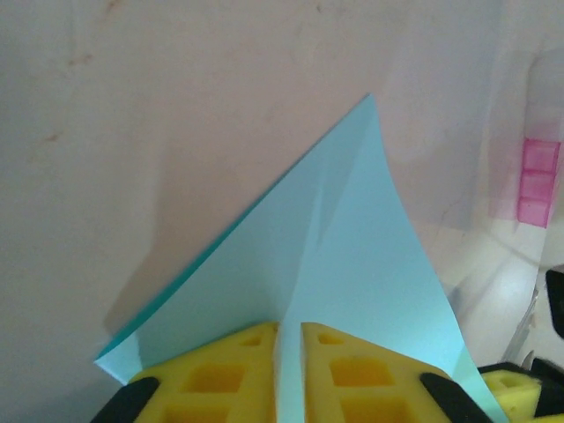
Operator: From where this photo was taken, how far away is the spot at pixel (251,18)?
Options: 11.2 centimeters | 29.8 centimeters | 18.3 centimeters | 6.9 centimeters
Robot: 6.9 centimeters
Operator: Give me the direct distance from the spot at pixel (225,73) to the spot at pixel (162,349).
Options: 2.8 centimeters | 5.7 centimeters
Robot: 5.7 centimeters
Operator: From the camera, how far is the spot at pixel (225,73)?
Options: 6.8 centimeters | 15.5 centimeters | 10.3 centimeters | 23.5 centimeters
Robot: 6.8 centimeters
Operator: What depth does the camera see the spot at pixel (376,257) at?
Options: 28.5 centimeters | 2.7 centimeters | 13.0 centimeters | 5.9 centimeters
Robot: 13.0 centimeters
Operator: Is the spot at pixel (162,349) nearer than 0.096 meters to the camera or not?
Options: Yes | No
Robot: Yes
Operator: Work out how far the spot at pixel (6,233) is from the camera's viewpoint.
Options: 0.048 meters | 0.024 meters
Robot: 0.048 meters
